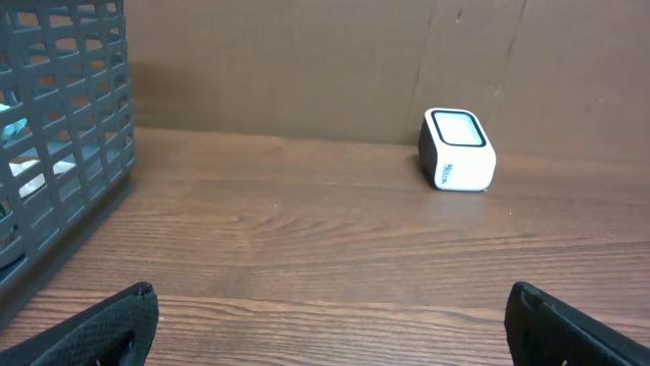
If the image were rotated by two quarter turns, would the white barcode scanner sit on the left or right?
Left.
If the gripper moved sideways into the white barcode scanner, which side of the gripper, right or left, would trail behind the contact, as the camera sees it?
Left.
